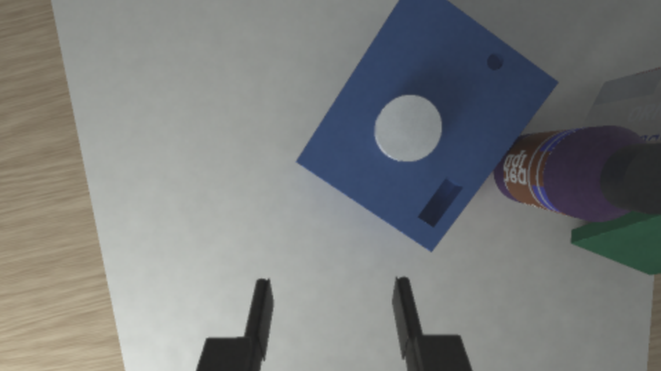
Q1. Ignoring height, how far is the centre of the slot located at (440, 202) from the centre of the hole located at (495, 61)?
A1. 8.5 cm.

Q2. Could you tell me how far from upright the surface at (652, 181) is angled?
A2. 90°.

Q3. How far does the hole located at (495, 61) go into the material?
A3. 0.4 cm.

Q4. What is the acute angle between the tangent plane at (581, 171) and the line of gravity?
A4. 30°.

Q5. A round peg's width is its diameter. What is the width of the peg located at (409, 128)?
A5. 3.6 cm.

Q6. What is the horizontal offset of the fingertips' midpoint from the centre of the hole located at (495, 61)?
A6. 14.4 cm.

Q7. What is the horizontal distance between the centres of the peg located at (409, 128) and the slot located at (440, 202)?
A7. 4.9 cm.

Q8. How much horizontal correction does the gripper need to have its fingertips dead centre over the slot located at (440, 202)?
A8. 7.1 cm.

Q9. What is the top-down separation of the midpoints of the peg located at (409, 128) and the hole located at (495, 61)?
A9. 6.2 cm.

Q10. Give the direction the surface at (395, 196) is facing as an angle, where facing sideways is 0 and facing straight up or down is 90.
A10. 90°.

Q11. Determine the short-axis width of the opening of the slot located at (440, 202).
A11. 1.2 cm.

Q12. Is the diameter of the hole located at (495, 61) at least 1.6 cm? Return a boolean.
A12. False

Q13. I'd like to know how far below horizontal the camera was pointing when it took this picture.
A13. 84°.

